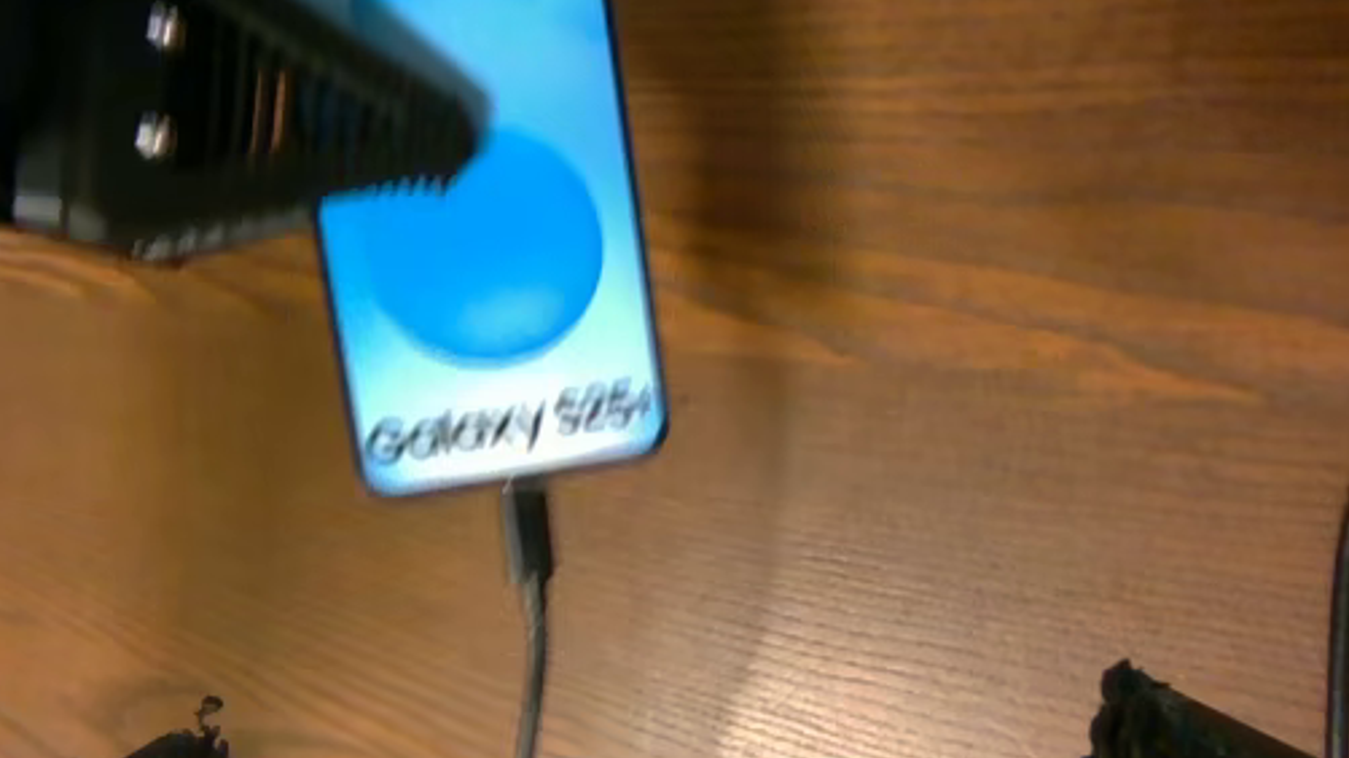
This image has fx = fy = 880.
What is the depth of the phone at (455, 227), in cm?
19.7
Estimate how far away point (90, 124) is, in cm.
16.3
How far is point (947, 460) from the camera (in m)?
0.261
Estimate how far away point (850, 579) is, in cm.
27.5
